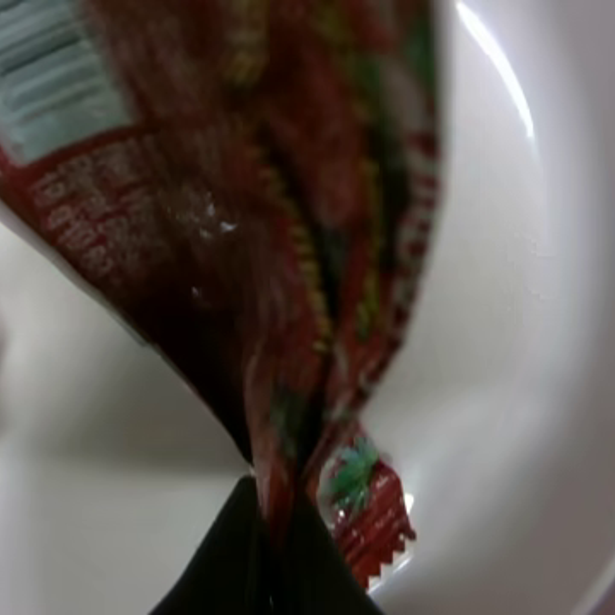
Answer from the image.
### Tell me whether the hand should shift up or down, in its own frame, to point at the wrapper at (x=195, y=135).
up

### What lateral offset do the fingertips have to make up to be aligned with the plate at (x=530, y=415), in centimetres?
5.0 centimetres to the right

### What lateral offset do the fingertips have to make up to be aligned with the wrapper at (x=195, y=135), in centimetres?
1.2 centimetres to the left

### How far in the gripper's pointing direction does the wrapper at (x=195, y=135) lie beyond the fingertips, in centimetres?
2.5 centimetres

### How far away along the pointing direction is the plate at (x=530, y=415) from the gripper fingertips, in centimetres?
1.4 centimetres

